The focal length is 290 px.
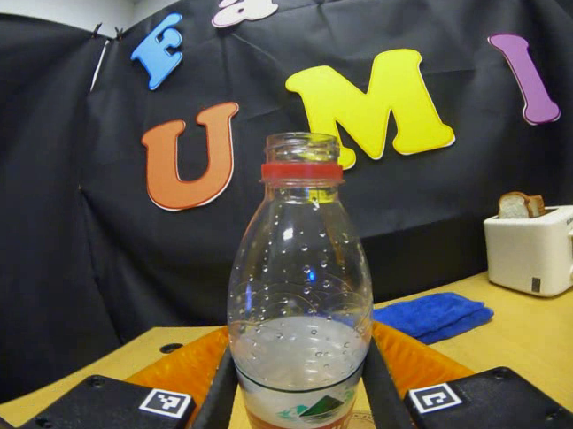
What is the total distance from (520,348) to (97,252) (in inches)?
37.86

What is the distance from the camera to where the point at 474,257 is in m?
0.526

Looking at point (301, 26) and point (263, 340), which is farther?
point (301, 26)

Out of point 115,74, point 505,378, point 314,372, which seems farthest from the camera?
point 115,74

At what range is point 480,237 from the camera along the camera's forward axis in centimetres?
51.6

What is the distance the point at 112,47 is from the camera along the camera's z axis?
81.2 cm

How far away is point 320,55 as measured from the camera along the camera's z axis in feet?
1.915

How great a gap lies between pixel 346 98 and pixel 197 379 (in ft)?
2.034

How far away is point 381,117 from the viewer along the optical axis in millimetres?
547

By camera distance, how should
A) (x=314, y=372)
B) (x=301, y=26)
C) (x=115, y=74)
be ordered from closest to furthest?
(x=314, y=372) < (x=301, y=26) < (x=115, y=74)

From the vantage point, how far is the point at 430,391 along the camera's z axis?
6.2 centimetres

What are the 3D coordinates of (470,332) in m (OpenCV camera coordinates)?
(0.263, 0.198, 0.314)

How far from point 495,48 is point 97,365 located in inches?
48.04

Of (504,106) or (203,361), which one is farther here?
(504,106)

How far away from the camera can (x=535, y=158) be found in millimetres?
469

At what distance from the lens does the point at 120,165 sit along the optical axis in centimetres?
70.9

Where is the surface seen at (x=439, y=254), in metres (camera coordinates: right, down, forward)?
(0.322, 0.098, 0.530)

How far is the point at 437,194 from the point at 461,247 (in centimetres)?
14.7

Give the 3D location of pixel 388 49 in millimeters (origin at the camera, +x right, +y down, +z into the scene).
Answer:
(243, -457, 549)

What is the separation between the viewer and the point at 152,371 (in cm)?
8.5

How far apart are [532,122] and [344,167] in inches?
19.86

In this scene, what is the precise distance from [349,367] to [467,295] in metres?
0.489

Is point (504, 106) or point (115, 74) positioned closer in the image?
point (504, 106)
